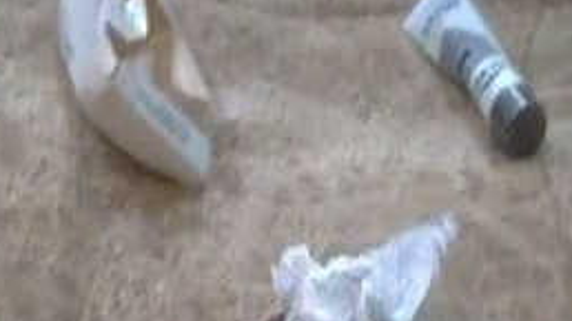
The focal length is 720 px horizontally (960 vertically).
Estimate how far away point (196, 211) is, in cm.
29.0
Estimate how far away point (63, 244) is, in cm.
27.5
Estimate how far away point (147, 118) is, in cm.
29.1
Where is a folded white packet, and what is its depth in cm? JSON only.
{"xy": [129, 56], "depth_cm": 29.1}
